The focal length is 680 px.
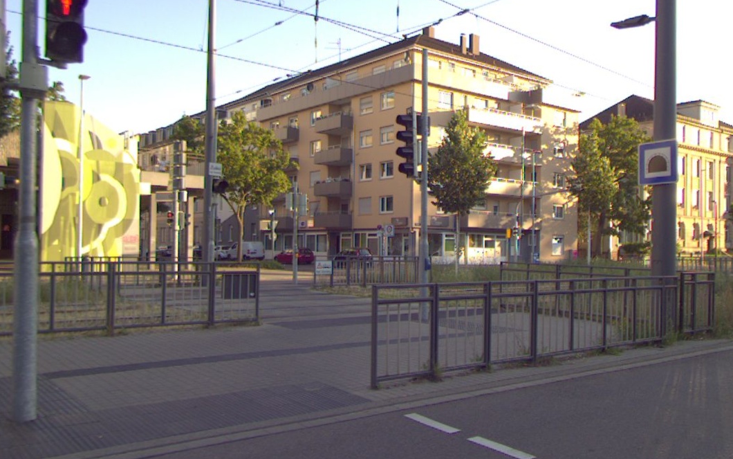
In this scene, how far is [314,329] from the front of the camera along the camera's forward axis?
1001 centimetres

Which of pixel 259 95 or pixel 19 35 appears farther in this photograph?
pixel 259 95

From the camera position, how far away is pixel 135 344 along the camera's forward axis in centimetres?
835

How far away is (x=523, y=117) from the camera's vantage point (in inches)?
2346

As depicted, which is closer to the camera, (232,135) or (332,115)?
(232,135)

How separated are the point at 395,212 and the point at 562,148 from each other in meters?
19.1

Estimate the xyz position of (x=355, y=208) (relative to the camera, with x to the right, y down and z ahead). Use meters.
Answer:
(-0.99, -1.75, 59.01)

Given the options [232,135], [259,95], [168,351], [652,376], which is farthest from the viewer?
[259,95]

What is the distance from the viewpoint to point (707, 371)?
25.0ft

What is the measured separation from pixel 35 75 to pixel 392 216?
50.0 m

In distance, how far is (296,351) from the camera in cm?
803

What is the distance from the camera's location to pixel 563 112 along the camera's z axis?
6338cm

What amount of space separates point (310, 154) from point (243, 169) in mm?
24108

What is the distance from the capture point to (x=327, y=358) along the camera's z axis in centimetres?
777

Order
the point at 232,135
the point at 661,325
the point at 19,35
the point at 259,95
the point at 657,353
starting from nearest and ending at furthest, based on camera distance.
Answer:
the point at 19,35 → the point at 657,353 → the point at 661,325 → the point at 232,135 → the point at 259,95

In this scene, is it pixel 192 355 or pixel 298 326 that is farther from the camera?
pixel 298 326

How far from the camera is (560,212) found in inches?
2488

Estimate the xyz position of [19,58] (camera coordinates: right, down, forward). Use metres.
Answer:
(-2.54, -1.20, 5.06)

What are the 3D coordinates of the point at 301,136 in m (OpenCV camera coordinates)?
(-6.18, -8.57, 65.82)

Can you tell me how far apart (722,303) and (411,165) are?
5.96m

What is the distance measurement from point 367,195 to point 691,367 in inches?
1982

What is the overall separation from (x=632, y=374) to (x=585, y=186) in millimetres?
25933

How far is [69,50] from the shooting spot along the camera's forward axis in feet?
16.9
